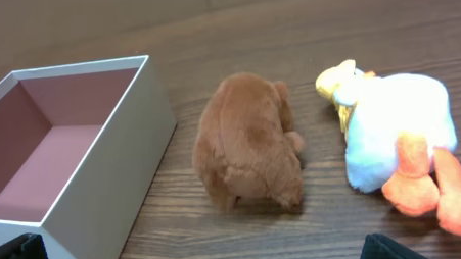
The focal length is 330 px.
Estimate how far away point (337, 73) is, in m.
0.303
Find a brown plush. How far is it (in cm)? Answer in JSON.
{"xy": [247, 144], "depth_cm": 23.5}
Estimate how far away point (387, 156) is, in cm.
22.6
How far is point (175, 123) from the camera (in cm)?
38.6
